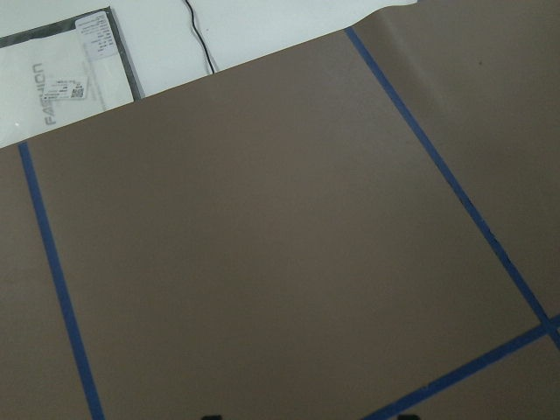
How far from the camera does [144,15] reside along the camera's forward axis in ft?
2.11

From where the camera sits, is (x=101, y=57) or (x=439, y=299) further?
(x=101, y=57)

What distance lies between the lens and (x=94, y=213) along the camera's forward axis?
1.354 ft

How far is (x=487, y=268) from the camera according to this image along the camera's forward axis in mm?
398

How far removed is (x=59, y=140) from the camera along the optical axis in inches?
17.39

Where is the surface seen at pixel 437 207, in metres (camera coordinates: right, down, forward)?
(0.163, -0.005, 0.420)

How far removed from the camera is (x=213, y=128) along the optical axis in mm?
450

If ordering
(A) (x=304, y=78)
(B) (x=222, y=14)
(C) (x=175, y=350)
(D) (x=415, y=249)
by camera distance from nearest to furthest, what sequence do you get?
(C) (x=175, y=350) → (D) (x=415, y=249) → (A) (x=304, y=78) → (B) (x=222, y=14)

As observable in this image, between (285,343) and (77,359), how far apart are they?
0.613ft

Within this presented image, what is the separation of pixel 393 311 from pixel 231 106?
0.916ft

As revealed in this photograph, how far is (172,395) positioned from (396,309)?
21.6cm

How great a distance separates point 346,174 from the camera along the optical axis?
0.43 m

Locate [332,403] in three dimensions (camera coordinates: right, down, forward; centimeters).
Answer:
(4.5, 16.6, 35.4)

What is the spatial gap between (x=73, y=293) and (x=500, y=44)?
0.56 m

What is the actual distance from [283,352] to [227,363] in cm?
5.1

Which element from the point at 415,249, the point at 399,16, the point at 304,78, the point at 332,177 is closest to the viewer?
the point at 415,249

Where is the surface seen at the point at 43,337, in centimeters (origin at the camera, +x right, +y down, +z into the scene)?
(-21.6, 11.4, 36.9)

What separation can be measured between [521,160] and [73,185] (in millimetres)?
478

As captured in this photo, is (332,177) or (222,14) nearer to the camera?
(332,177)

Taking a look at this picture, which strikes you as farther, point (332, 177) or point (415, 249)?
point (332, 177)

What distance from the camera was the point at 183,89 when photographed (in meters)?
0.47

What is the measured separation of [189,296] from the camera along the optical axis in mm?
384

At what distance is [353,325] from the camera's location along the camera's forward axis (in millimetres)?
377
